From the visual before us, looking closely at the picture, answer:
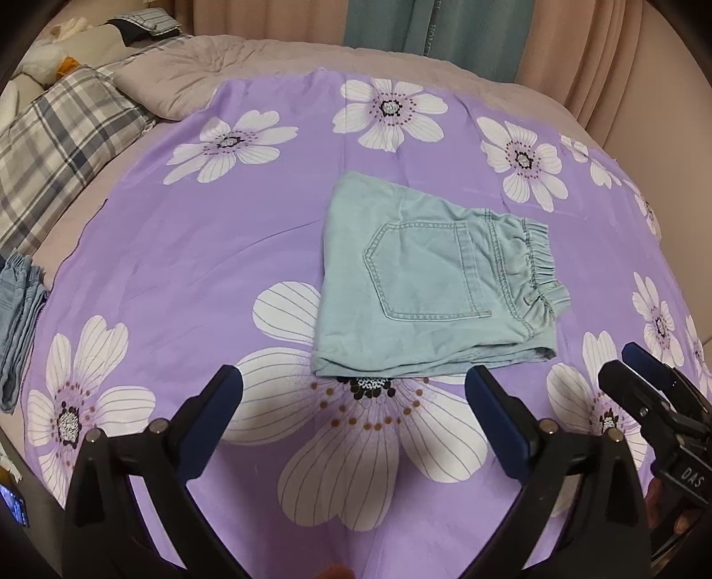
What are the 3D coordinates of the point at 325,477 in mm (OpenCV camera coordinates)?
(-22, 129, 156)

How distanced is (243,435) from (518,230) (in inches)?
11.92

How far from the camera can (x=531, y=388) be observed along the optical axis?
0.670 ft

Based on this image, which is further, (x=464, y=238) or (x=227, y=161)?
(x=227, y=161)

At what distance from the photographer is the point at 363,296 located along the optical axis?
211 millimetres

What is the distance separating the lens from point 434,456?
6.66 inches

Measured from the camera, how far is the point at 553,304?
0.194 metres

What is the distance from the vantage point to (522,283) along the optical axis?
0.713 ft

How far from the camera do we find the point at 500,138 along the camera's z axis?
1.385ft

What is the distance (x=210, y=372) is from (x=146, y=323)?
92 millimetres

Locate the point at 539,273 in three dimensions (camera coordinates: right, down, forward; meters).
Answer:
(0.170, -0.016, 0.213)

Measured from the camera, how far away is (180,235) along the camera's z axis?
268mm

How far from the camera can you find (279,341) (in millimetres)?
214

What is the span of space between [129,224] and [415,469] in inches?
17.03

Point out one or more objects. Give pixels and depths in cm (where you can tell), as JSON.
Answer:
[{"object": "purple floral sheet", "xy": [178, 250], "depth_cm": 25.6}, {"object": "bed", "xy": [276, 58]}, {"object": "pants", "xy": [427, 281], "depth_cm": 23.6}]

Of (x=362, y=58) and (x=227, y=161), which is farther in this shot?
(x=362, y=58)

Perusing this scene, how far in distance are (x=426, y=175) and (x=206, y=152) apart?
37.0 centimetres
